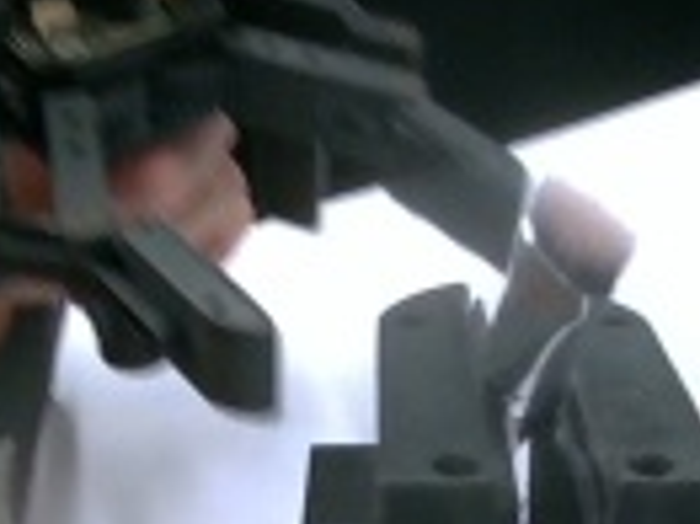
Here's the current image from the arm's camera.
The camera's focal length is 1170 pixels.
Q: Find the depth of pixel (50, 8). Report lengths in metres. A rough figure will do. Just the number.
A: 0.27
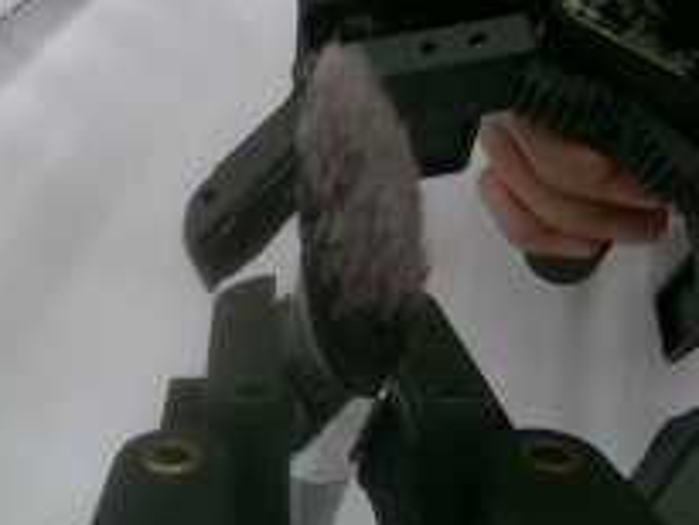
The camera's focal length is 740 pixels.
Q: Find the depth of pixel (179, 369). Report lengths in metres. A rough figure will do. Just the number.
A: 0.23
